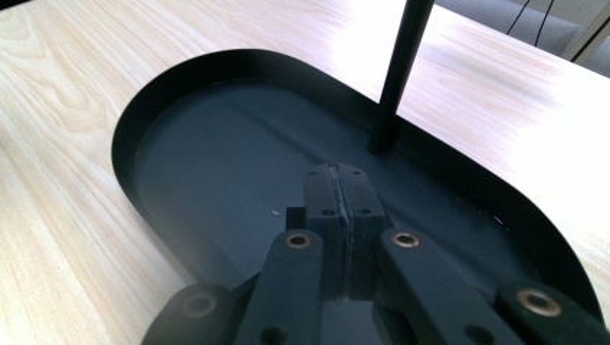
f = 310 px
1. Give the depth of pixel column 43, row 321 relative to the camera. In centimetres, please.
16.6 centimetres
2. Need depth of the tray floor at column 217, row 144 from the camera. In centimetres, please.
23.1 centimetres
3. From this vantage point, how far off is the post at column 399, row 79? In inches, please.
6.8 inches
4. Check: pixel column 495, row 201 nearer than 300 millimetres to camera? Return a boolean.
true
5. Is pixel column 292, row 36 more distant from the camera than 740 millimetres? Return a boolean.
false
